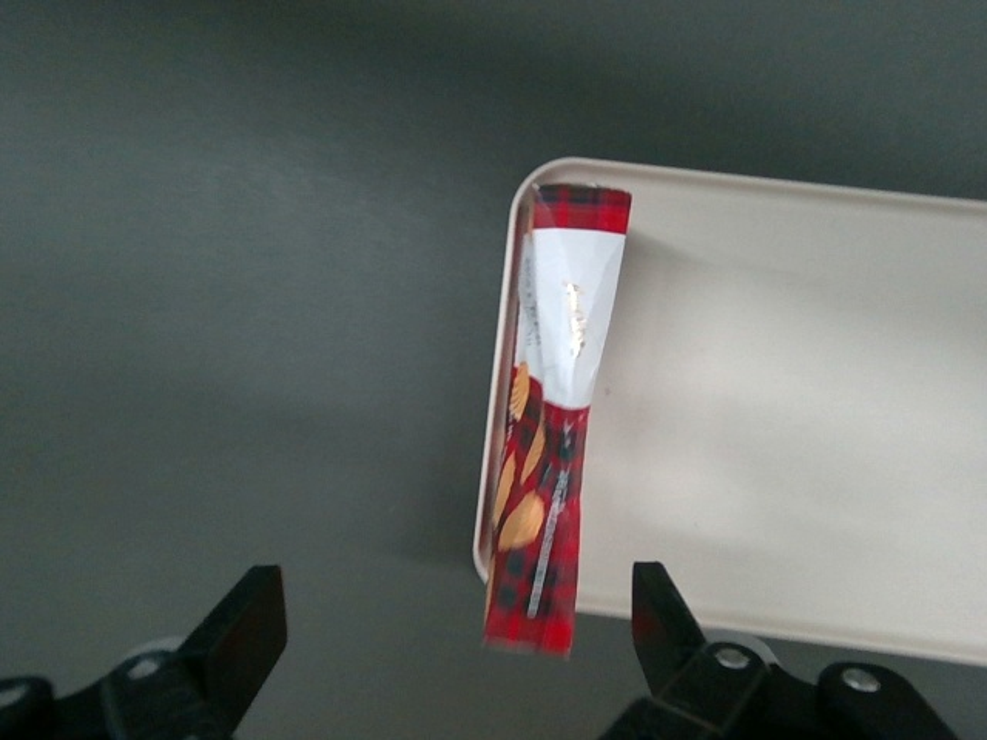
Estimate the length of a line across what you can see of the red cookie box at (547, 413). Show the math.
True span ≈ 20.4 cm
Opposite edges: (517, 644), (577, 187)
Apparent span = √((577 - 517)² + (644 - 187)²) = 461 px
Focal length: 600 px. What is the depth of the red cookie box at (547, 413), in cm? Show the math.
Depth = focal length × true span / apparent span = 600 × 20.4 / 461 = 26.6 cm
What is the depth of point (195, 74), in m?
0.343
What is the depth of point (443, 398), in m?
0.362
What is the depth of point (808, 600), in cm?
36.6
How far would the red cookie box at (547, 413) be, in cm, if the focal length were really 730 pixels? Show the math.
Depth = focal length × true span / apparent span = 730 × 20.4 / 461 = 32.3 cm
